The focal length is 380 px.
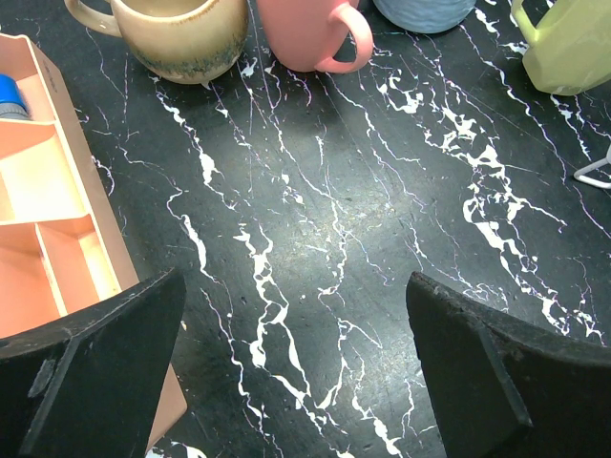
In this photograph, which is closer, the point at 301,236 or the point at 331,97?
the point at 301,236

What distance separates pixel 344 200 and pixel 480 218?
0.389 ft

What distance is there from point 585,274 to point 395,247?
0.163 metres

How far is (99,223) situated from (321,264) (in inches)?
6.79

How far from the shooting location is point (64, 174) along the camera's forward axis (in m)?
0.293

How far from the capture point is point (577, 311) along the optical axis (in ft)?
1.007

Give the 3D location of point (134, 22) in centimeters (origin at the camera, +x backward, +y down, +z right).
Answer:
(-25.6, -14.5, -11.4)

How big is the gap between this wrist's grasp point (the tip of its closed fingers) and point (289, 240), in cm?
16.4

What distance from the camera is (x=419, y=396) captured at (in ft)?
0.957

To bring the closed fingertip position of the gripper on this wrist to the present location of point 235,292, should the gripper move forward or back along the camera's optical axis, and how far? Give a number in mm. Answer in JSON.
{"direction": "forward", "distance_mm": 155}

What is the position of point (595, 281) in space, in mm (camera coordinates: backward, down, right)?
(-312, 43, 250)

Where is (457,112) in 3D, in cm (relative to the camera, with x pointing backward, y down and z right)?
(-33.9, -10.9, 14.5)

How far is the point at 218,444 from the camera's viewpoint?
28.2cm

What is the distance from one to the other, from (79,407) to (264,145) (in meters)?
0.275

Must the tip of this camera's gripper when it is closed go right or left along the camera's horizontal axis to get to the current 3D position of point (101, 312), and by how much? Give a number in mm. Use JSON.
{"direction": "left", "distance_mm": 50}

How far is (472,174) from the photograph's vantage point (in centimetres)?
32.8

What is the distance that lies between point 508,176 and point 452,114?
0.240 feet

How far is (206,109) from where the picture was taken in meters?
0.335

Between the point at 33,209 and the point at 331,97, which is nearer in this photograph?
the point at 33,209

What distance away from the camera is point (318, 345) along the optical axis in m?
0.298

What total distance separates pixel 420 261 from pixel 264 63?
0.743 ft

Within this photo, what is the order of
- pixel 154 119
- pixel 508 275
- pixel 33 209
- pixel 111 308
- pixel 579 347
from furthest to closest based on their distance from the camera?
pixel 154 119, pixel 508 275, pixel 33 209, pixel 111 308, pixel 579 347

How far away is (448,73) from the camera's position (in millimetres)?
346

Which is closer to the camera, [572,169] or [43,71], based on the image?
[43,71]

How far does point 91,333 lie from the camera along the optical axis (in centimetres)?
8.4

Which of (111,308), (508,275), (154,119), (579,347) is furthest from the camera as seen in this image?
(154,119)

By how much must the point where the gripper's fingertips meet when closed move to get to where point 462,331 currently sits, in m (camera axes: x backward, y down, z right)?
(0.052, 0.007, 0.044)
